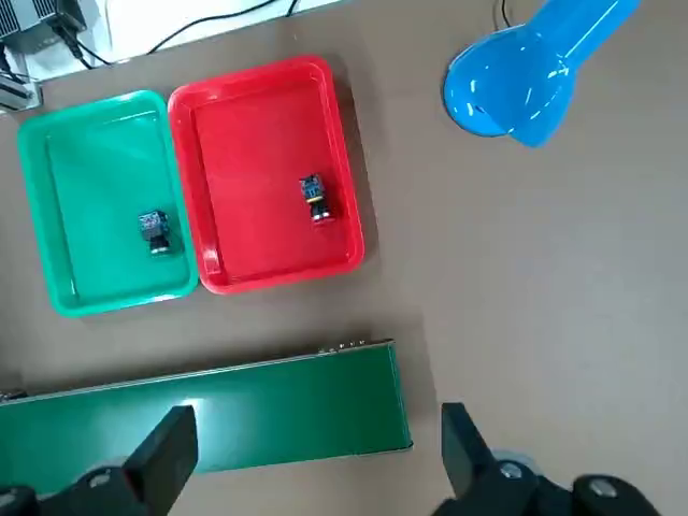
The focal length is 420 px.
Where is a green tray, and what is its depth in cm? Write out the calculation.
Location: (99, 166)
Edges: (87, 105), (127, 305)
Size in the image = sqrt((127 - 87)^2 + (305 - 105)^2) = 204 px
True size ≈ 32.9 cm
Depth = focal length * true size / size in the image = 420 * 32.9 / 204 = 67.7 cm
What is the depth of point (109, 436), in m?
0.649
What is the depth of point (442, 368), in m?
0.653
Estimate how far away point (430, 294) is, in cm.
65.0
